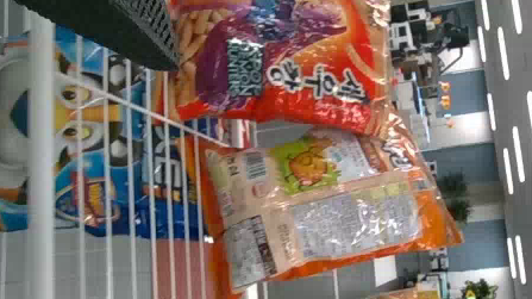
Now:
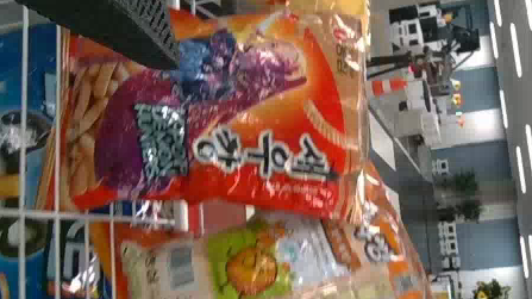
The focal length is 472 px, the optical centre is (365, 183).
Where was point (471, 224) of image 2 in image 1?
[460, 224]
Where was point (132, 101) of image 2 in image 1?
[224, 37]
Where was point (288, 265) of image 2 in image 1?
[334, 164]
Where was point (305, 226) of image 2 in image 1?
[345, 140]
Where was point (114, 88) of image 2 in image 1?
[211, 27]
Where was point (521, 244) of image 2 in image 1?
[509, 245]
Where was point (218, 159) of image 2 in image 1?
[284, 82]
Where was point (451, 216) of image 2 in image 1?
hidden
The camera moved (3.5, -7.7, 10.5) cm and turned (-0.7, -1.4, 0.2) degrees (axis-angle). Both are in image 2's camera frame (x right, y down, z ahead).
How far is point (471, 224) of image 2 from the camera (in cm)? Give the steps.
Match in image 1: (460, 224)
Lens distortion: small
Corrected for the turn = (460, 224) rotated by (0.7, 1.4, -0.2) degrees = (472, 218)
Disparity in y = 218 - 224 = -6 px, too small to triangulate
Estimated depth ≈ 717.7 cm
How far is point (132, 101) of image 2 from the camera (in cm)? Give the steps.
Match in image 1: (224, 37)
Lens distortion: small
Corrected for the turn = (224, 37) rotated by (0.7, 1.4, -0.2) degrees = (235, 32)
Disparity in x = 235 - 132 = 103 px
Pixels from centre = 235 - 365 = -130 px
Depth = (focal length * move right - pixels from centre * move ahead) / disparity = (472 * 3.5 - (-130) * 10.5) / 103 = (1652 - (-1365)) / 103 = 3017 / 103 = 29.3 cm
